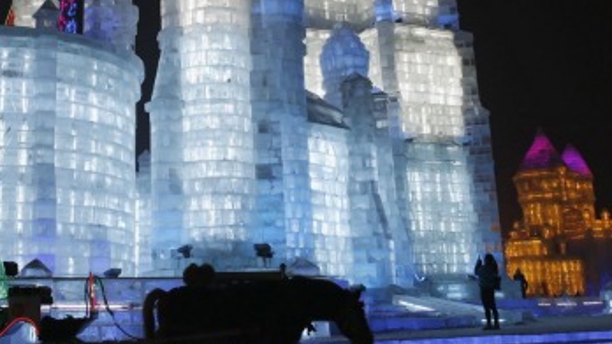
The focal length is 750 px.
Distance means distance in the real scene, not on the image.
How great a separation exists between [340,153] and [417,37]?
1439cm

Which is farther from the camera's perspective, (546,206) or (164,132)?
(546,206)

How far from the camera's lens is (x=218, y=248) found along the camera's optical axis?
2632cm

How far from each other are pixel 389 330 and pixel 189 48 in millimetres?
12538

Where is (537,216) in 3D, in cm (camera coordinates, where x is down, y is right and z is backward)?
(408, 2135, -7328)

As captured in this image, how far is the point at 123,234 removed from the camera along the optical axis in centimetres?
2774

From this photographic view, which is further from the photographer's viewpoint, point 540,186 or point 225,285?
point 540,186

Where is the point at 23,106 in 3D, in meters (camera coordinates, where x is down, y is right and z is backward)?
(-2.26, -9.75, -25.05)

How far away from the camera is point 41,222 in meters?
24.1

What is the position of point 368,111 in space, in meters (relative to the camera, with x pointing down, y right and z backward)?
(-2.93, 2.96, -36.53)

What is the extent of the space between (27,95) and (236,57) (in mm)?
7728

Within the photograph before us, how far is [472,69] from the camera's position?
49.2 m

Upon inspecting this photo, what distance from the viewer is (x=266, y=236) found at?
27.8m

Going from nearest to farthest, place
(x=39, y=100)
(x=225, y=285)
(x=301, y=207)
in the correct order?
1. (x=225, y=285)
2. (x=39, y=100)
3. (x=301, y=207)

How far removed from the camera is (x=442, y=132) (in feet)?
159

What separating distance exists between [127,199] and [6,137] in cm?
532

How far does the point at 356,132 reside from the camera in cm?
3615

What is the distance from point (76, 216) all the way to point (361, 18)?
3000 centimetres

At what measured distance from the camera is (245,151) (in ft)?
90.0

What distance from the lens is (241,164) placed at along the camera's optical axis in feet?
89.4

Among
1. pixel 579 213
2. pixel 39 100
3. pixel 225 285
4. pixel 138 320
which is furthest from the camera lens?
pixel 579 213

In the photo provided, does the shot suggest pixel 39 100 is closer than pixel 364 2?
Yes

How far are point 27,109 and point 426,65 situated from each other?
29.5 metres
